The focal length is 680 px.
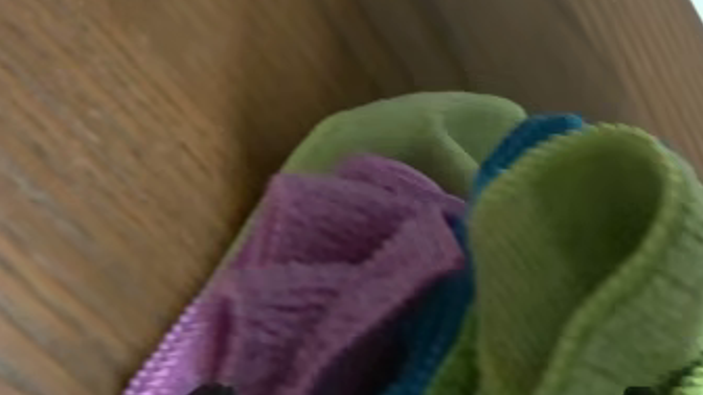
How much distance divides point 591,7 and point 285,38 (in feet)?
0.45

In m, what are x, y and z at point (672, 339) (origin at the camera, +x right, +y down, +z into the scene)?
(0.054, 0.024, 0.110)

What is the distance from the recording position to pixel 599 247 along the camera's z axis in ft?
0.38

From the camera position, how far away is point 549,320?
0.12 metres

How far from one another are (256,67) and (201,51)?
0.02m

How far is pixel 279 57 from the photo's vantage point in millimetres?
221

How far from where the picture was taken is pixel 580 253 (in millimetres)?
117

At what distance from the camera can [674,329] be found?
0.360 feet

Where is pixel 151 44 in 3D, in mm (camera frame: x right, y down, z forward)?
(-58, -45, 205)

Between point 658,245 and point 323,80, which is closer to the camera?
point 658,245

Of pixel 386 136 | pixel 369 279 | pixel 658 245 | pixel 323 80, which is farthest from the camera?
pixel 323 80

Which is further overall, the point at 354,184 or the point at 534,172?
the point at 354,184

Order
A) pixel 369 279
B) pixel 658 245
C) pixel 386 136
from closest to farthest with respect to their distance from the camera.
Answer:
pixel 658 245 < pixel 369 279 < pixel 386 136

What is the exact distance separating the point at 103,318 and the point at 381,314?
10.3cm

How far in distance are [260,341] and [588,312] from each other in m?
0.06

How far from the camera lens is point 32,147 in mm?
193

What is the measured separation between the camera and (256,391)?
5.33 inches

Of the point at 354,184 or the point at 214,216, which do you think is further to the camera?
the point at 214,216

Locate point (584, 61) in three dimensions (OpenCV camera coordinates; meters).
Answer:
(0.098, -0.057, 0.277)

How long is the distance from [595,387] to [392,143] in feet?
0.36

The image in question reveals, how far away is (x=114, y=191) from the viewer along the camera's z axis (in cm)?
20.2

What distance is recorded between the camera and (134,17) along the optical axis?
20.3 cm
